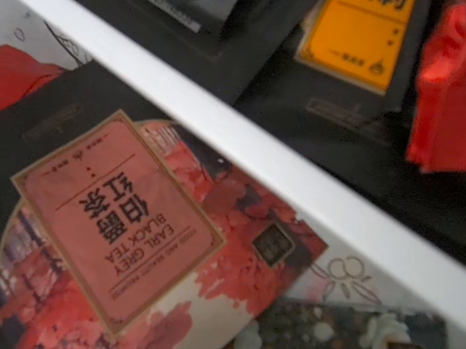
Input: If a caption for this image read 'the yellow label near column 353, row 40 is on the right, the pink label near column 133, row 232 is on the left', would the caption contain an error? Return JSON.
Output: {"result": "no"}
Input: If a pan meant to centre the pink label near column 133, row 232 went the right way but far too far, which edge of the view would the pink label near column 133, row 232 drift toward, left or right? Return JSON.
Output: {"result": "right"}
